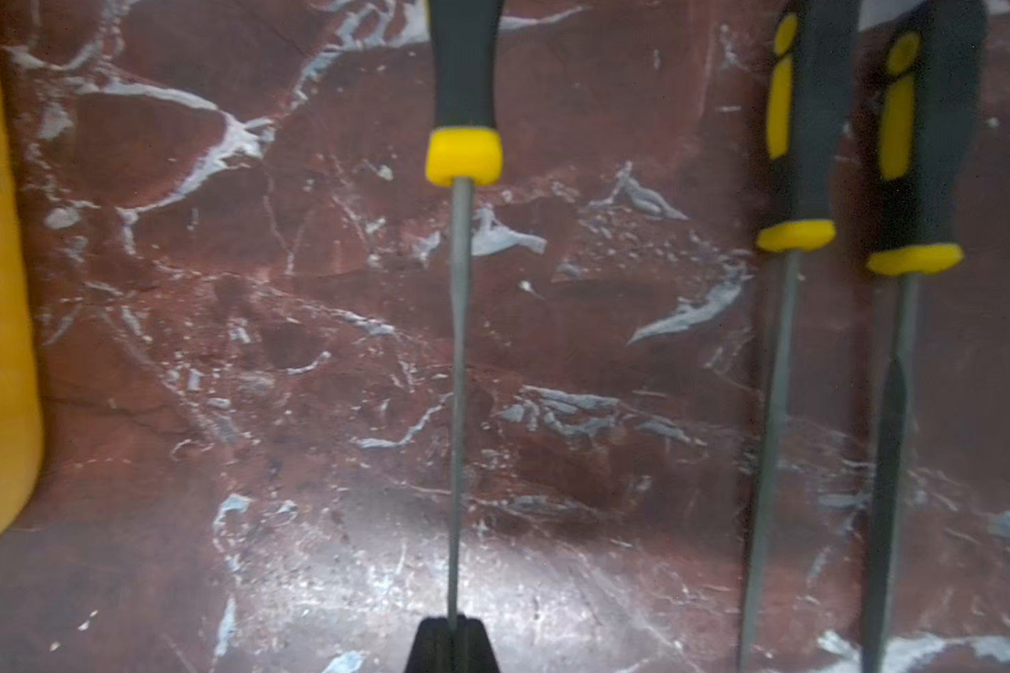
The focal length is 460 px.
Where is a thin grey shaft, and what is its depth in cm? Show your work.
Location: (778, 393)
Opposite edges: (741, 672), (796, 249)
Span in the image = √((796 - 741)² + (672 - 249)²) = 427 px
Actual span ≈ 11.5 cm
Distance = focal length · actual span / span in the image = 460 · 11.5 / 427 = 12.4 cm
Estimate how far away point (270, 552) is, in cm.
15.9
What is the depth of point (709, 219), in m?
0.13
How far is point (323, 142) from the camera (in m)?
0.15
